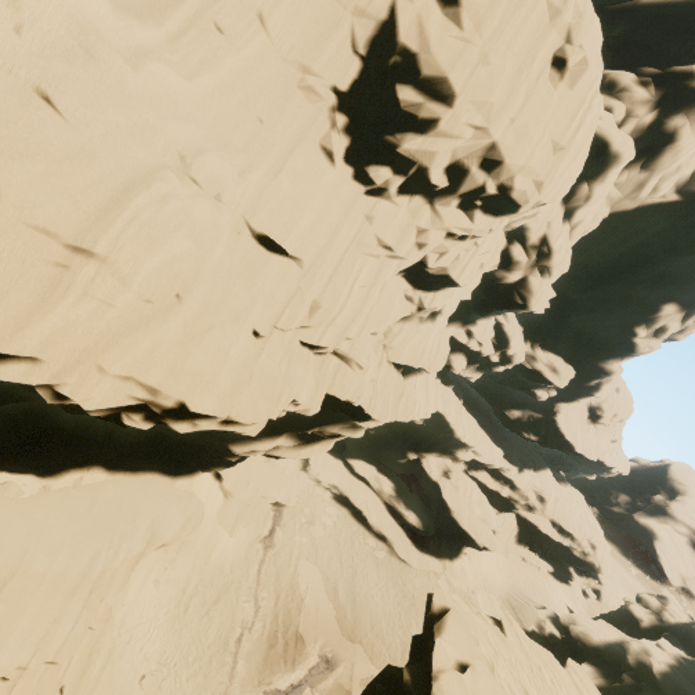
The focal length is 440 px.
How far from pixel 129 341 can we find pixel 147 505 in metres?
19.2

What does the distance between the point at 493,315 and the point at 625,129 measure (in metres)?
13.6

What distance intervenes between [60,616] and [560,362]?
4182 centimetres

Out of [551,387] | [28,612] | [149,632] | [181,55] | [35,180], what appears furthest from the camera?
[551,387]

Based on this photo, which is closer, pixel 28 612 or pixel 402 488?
pixel 28 612

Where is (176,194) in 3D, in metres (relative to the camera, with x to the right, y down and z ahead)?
(-3.10, -2.74, 8.35)

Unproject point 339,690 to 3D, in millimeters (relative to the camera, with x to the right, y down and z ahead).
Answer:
(-456, 19041, 23076)

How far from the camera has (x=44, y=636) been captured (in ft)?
54.7

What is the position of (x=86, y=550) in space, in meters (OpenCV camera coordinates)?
(-11.89, 9.33, 19.76)

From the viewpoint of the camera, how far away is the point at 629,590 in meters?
63.3

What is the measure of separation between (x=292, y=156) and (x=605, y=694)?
33935 mm

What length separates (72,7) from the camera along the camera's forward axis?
682 cm

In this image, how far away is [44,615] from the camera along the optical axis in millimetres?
17129

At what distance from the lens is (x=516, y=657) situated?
9.16 metres

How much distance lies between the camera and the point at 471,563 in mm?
38345

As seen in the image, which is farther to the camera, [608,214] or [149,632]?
[608,214]

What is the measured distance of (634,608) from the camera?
3498cm

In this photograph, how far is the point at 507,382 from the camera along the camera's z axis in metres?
47.2

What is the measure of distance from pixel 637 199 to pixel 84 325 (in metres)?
36.9

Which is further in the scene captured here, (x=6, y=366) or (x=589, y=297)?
(x=589, y=297)

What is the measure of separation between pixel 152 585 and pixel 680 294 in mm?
46705

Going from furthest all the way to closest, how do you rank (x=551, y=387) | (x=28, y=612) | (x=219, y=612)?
(x=551, y=387) → (x=219, y=612) → (x=28, y=612)

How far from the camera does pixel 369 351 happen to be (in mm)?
18069
